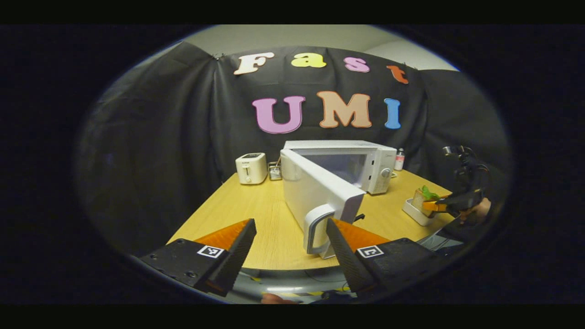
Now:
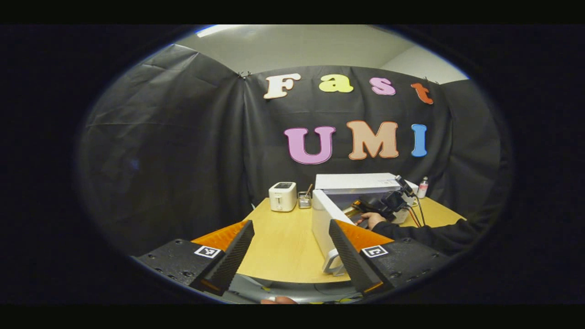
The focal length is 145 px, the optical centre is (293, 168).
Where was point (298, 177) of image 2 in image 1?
[266, 147]
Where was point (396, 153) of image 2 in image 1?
[368, 124]
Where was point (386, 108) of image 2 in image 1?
[359, 82]
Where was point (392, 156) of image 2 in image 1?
[365, 126]
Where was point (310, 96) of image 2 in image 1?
[281, 70]
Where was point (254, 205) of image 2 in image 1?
[223, 181]
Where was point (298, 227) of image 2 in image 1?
[269, 198]
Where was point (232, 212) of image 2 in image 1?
[200, 188]
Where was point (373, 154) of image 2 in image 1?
[344, 123]
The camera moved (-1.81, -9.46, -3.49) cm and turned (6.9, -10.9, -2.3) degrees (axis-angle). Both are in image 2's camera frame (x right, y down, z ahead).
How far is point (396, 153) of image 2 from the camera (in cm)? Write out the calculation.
Same point in image 1: (368, 124)
Lens distortion: too large to triangulate
Depth ≈ 77.6 cm
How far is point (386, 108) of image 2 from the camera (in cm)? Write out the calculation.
Same point in image 1: (359, 82)
Lens distortion: too large to triangulate
Depth ≈ 73.1 cm
